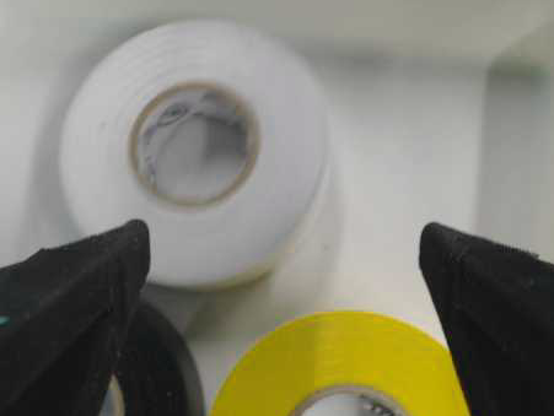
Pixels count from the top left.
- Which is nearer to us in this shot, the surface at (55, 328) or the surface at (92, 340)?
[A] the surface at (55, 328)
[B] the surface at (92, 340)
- A
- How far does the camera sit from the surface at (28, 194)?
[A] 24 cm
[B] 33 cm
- A
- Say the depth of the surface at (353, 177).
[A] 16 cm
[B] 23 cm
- B
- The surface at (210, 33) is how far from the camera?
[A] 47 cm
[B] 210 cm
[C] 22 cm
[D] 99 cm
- C
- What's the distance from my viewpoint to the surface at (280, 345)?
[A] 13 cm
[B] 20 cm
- B
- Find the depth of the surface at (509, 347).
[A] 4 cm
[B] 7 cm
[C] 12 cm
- C
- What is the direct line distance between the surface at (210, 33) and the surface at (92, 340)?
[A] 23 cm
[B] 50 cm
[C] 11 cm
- C
